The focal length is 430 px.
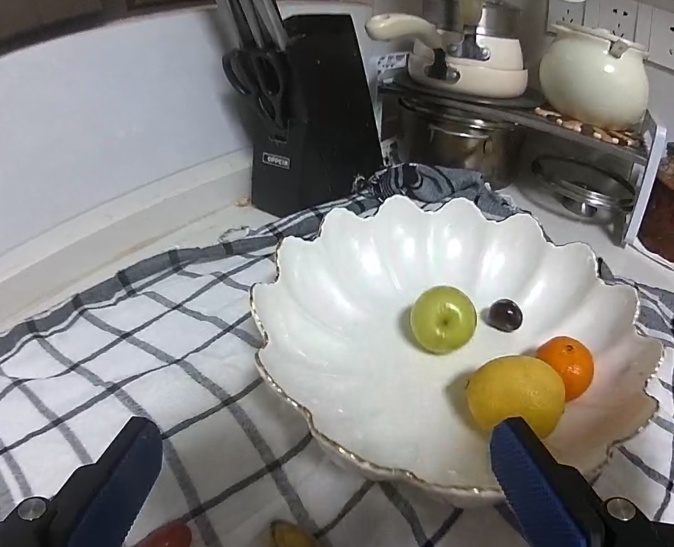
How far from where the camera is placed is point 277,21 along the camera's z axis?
0.344m

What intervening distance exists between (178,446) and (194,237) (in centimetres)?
27.2

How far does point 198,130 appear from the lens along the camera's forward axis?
18.26 inches

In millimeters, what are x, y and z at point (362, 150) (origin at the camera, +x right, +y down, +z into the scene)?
(32, -153, 512)

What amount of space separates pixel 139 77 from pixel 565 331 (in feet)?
1.552

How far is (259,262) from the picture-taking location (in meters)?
0.415

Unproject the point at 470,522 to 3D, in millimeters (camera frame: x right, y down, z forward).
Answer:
(79, 143, 208)

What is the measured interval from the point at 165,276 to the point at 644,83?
24.56 inches

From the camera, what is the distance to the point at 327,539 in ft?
0.658

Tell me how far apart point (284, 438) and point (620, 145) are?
49.2 cm

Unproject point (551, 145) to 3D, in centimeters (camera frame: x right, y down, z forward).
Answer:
(34.2, -20.9, 60.0)

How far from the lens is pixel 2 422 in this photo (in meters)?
0.244

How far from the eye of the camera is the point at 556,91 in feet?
1.546

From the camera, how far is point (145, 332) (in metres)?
0.333

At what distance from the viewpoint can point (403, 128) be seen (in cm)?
57.7

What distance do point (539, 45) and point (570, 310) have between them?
1.607 ft

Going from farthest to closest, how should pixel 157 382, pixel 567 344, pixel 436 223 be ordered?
1. pixel 436 223
2. pixel 157 382
3. pixel 567 344

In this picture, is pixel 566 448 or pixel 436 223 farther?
pixel 436 223

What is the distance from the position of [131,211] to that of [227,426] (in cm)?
28.0

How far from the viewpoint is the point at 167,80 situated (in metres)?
0.405

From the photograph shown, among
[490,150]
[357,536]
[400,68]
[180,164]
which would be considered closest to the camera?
[357,536]

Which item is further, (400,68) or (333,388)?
(400,68)
